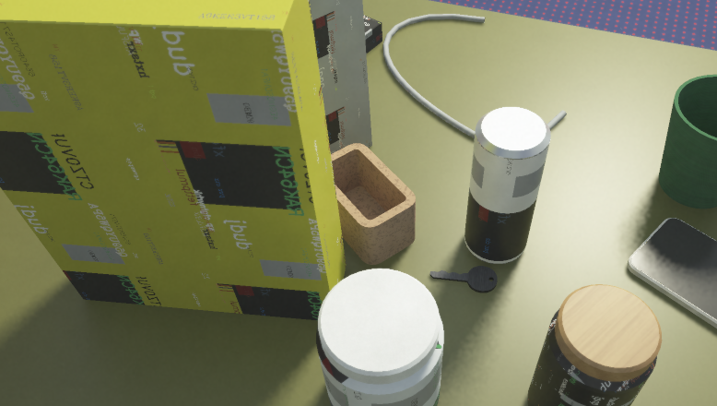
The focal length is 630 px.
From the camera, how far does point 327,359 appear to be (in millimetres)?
390

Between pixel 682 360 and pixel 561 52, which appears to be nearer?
pixel 682 360

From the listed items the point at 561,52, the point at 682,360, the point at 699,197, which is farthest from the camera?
the point at 561,52

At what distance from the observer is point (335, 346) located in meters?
0.377

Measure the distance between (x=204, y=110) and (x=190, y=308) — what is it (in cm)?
23.0

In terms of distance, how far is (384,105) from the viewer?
2.212 feet

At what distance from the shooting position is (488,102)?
2.187ft

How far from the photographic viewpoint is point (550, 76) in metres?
0.688

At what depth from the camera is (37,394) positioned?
48.5 centimetres

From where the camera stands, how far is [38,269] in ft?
1.844

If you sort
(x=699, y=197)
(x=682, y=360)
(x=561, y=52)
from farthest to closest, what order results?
1. (x=561, y=52)
2. (x=699, y=197)
3. (x=682, y=360)

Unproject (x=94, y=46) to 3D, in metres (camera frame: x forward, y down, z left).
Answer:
(0.324, -0.079, 0.134)

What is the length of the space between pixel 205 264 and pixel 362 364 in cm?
16.0

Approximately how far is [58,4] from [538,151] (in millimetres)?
306

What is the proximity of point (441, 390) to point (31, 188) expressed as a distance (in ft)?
1.044

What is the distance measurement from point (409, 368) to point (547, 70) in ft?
1.459

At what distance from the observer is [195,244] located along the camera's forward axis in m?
0.450

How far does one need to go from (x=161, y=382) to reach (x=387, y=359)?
0.207m

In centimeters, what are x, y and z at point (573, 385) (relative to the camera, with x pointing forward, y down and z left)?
(36.7, 10.6, -12.5)

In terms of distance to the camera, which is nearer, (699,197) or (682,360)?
(682,360)

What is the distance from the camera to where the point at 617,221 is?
1.819ft

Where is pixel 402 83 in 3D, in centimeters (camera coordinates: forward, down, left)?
(68.8, -13.0, -4.8)
